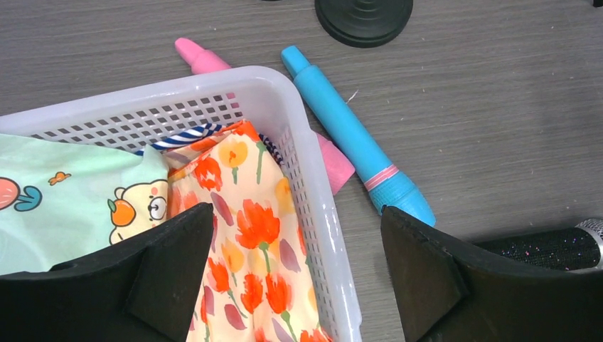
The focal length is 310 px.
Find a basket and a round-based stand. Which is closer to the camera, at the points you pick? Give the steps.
Basket: at (124, 119), depth ≈ 24.5 cm
Round-based stand: at (363, 23), depth ≈ 33.7 cm
Depths: 24.5 < 33.7
Closer to the camera: basket
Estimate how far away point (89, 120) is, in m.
0.235
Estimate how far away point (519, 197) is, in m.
0.328
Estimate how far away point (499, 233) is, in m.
0.322
